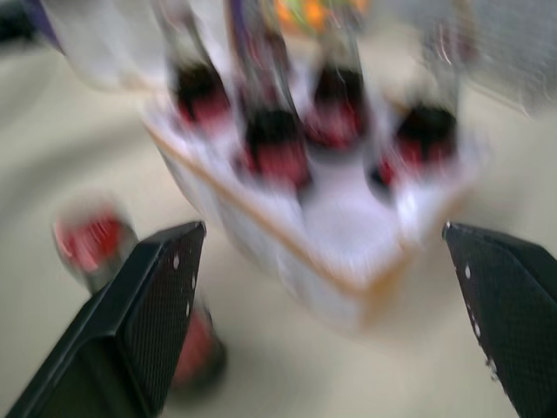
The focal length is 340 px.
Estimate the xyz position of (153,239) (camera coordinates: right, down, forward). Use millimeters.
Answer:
(-28, 7, 79)

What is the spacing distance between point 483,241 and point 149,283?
7.6 cm

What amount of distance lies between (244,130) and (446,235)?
0.17m

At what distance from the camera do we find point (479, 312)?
0.08 m

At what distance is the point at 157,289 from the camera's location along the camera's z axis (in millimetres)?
68

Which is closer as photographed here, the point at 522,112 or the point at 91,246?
the point at 91,246

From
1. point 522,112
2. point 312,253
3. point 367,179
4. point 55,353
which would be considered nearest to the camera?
point 55,353

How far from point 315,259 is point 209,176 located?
0.366 ft

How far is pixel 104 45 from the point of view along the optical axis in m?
0.50

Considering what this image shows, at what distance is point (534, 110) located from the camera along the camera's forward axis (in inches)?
17.70

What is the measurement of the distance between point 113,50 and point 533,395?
589 mm

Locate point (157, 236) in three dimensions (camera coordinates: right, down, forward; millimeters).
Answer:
(-27, 7, 81)

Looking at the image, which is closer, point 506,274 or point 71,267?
point 506,274

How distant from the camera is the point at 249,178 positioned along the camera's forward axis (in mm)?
259

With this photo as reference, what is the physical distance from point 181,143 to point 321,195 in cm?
12.7

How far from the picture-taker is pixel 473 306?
8.6 centimetres

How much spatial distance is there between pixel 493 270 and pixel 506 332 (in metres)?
0.01

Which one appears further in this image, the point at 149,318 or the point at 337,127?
the point at 337,127

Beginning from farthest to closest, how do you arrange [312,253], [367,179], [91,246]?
[367,179] → [312,253] → [91,246]

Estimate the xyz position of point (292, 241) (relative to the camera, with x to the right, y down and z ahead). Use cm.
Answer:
(1.2, 2.2, 22.8)

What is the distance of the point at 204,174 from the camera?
0.912ft

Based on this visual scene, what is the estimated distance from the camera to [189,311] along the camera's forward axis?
88mm

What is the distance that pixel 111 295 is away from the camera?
62 millimetres
